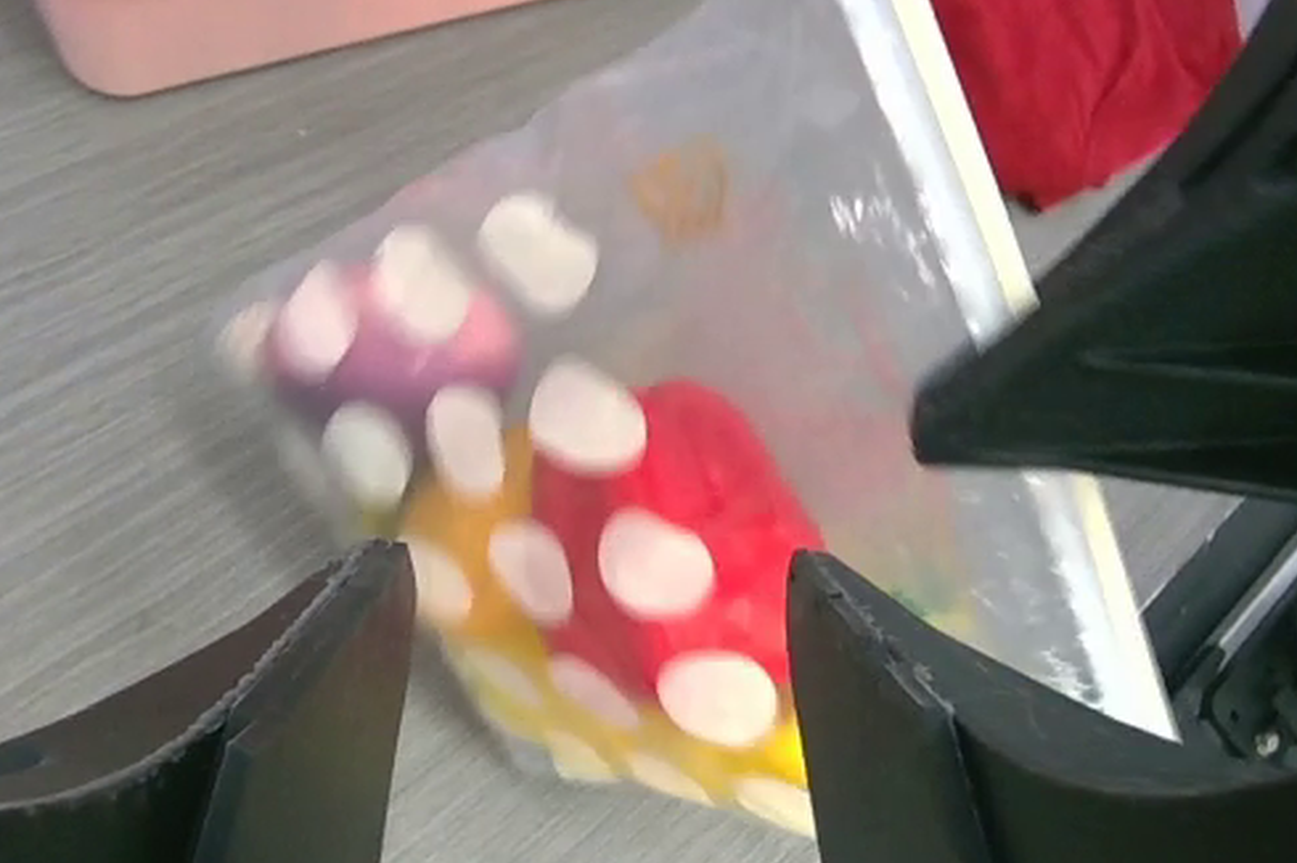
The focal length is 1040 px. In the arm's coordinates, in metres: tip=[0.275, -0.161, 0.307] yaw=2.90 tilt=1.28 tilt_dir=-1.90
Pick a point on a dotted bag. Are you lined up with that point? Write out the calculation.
Dotted bag: at (641, 403)
Where the gripper would land if lowered straight down: (383, 755)
Gap right in the picture ≈ 0.034 m
Gap up in the picture ≈ 0.062 m
Picture right, in the arm's axes = (cos(yaw), sin(yaw)) = (cos(2.90), sin(2.90)) = (-0.971, 0.239)
Picture up, in the arm's axes = (-sin(yaw), cos(yaw)) = (-0.239, -0.971)
Move = gap right × picture right + gap up × picture up = 0.034 × (-0.971, 0.239) + 0.062 × (-0.239, -0.971) = (-0.048, -0.052) m
Goal = tip + move = (0.275, -0.161) + (-0.048, -0.052) = (0.227, -0.213) m
Distance to move = √((-0.048)² + (-0.052)²) = 0.071 m
Lined up (within 0.02 m)? 0.071 ≥ 0.02, so no
